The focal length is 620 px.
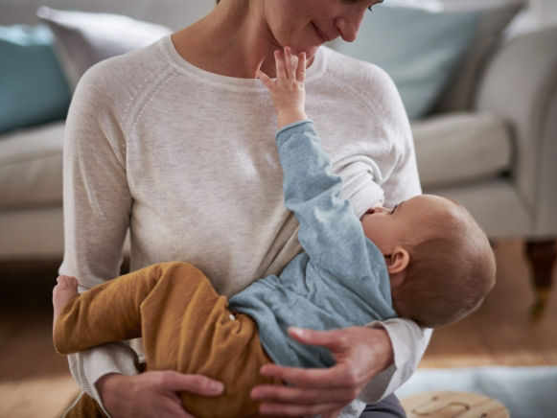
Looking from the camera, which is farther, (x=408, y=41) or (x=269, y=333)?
(x=408, y=41)

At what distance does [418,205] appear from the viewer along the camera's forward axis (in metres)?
0.97

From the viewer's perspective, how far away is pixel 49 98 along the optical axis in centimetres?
256

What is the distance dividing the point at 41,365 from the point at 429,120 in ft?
5.25

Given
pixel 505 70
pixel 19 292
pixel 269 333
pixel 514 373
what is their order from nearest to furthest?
pixel 269 333, pixel 514 373, pixel 505 70, pixel 19 292

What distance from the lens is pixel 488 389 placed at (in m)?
1.69

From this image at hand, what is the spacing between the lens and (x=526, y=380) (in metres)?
1.72

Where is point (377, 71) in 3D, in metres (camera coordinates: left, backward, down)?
(-0.17, -1.09, -0.24)

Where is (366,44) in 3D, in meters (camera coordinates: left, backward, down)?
(-0.36, -2.49, -0.66)

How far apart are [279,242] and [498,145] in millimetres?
1320

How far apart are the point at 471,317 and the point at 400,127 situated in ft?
4.60

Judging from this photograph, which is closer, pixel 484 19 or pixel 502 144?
pixel 502 144

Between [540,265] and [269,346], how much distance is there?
1598mm

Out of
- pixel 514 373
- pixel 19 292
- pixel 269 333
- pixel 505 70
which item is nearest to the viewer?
pixel 269 333

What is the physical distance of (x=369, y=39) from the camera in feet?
8.19

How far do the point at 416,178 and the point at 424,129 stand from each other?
1.01 metres

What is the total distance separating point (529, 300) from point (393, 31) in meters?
1.18

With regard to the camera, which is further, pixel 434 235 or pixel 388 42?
pixel 388 42

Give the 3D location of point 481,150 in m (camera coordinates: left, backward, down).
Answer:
(-0.67, -2.05, -0.20)

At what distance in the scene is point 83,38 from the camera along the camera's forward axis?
2.32 m

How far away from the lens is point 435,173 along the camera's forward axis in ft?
6.70

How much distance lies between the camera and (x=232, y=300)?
3.05 feet

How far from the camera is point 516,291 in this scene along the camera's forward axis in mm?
2479
